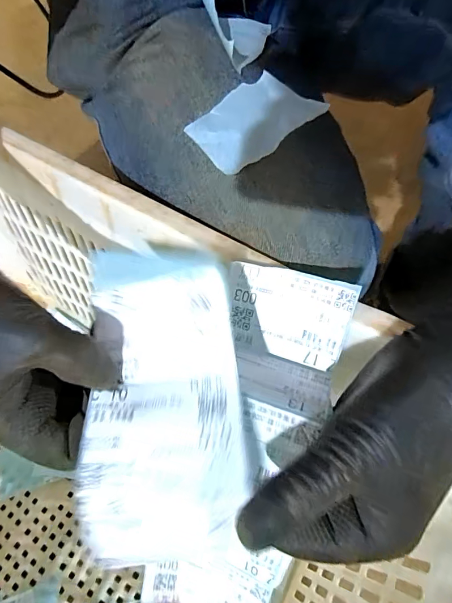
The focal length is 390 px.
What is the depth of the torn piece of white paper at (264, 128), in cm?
25.4
